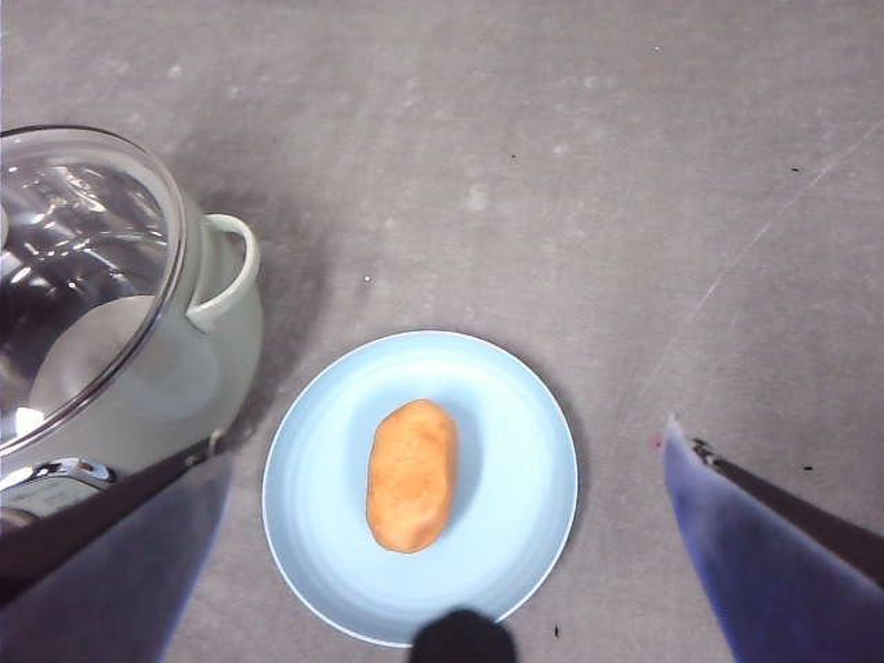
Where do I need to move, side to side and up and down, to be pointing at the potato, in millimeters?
left: 23, down: 135
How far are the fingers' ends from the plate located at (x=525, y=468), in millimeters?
286
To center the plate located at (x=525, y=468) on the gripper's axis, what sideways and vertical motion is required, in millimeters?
right: 48, down: 161
